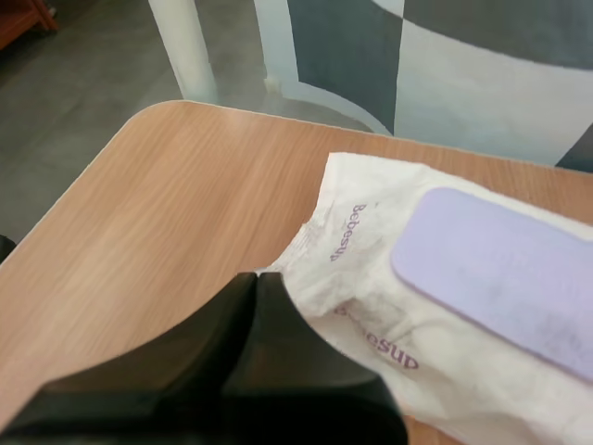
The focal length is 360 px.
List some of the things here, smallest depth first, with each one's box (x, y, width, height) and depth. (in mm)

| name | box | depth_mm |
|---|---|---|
| white wet wipes pack | [268, 154, 325, 291] | 137 |
| checkered chair | [255, 0, 338, 172] | 256 |

